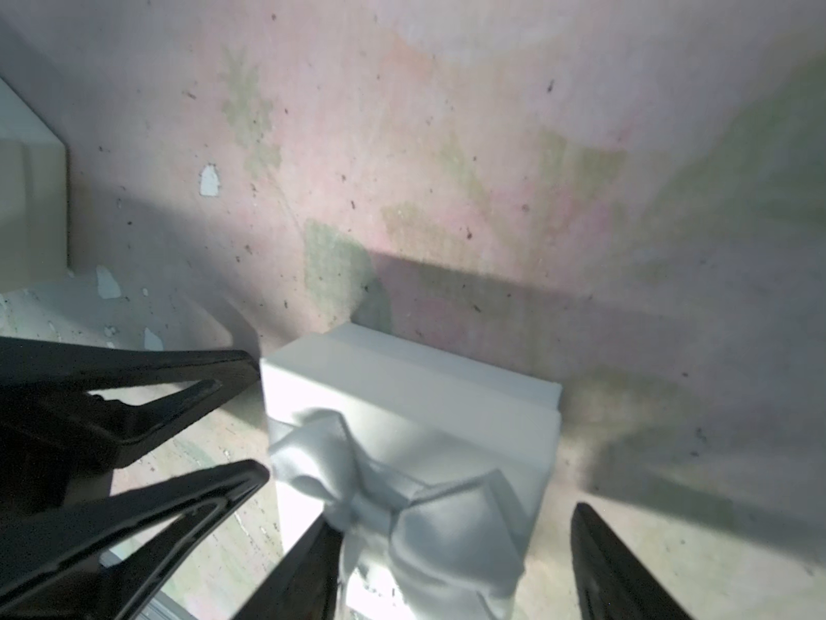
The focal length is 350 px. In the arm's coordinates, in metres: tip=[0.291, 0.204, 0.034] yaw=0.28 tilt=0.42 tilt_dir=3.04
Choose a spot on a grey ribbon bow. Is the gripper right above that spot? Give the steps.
Grey ribbon bow: at (456, 554)
Going straight down, the gripper lands at: (450, 520)
Offset right in the image ≈ 0.007 m
Offset up in the image ≈ 0.009 m (measured in the arm's xy plane; from this camera angle, the point appears below the landing spot)
Image right, in the arm's axes = (cos(yaw), sin(yaw)) = (cos(0.28), sin(0.28)) = (0.961, 0.276)
Image up, in the arm's axes = (-sin(yaw), cos(yaw)) = (-0.276, 0.961)
Move = offset right * image right + offset up * image up = 0.007 * (0.961, 0.276) + 0.009 * (-0.276, 0.961) = (0.004, 0.011) m
Target = tip + move = (0.291, 0.204) + (0.004, 0.011) = (0.295, 0.215) m
Distance to move = sqrt(0.004^2 + 0.011^2) = 0.012 m
Lined up (within 0.02 m)? 0.012 < 0.02, so yes
